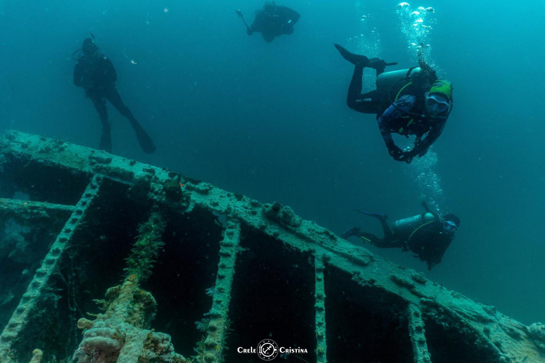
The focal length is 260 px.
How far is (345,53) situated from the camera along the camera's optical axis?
657 centimetres

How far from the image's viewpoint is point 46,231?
3623 mm

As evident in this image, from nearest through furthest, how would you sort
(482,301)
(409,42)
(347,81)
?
(482,301) < (409,42) < (347,81)

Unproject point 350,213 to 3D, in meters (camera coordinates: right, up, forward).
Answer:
(8.67, -3.54, 28.53)

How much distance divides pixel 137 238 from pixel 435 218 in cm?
628

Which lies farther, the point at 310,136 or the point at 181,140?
the point at 310,136

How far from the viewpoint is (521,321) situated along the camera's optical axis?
18.8 m

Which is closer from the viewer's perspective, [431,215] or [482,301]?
[431,215]

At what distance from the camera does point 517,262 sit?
29047mm

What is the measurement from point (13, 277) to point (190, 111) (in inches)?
1924

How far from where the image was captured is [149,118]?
4509 centimetres

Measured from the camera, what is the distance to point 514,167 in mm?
47188

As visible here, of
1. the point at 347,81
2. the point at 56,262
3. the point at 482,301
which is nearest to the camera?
the point at 56,262

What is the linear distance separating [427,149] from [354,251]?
2.37 meters

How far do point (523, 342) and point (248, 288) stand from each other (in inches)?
124

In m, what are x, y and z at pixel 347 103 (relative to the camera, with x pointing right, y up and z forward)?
(1.86, 1.93, 6.33)

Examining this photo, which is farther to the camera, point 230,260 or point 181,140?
point 181,140

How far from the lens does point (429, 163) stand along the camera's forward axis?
151 ft

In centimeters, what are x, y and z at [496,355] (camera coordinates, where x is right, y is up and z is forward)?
(224, -174, 255)

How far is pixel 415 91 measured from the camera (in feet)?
14.4

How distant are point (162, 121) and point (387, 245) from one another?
141ft

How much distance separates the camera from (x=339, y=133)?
187 ft

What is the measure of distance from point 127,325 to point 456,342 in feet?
11.2
